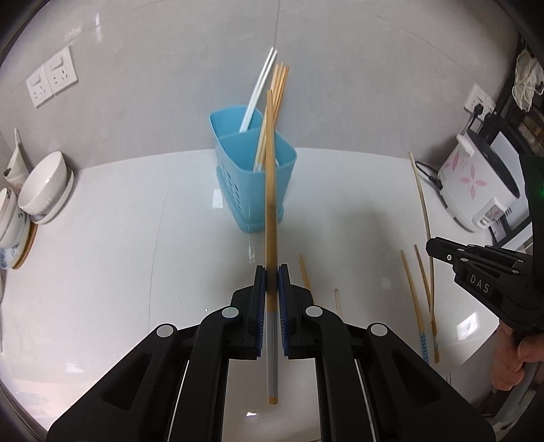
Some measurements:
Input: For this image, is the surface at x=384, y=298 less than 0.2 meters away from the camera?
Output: no
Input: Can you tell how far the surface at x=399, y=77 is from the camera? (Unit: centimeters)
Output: about 27.6 centimeters
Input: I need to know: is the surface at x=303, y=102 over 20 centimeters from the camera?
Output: yes
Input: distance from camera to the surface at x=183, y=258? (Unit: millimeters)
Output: about 291 millimeters
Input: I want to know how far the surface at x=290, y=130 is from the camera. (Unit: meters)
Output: about 0.395 meters
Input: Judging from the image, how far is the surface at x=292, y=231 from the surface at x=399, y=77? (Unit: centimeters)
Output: about 37.7 centimeters
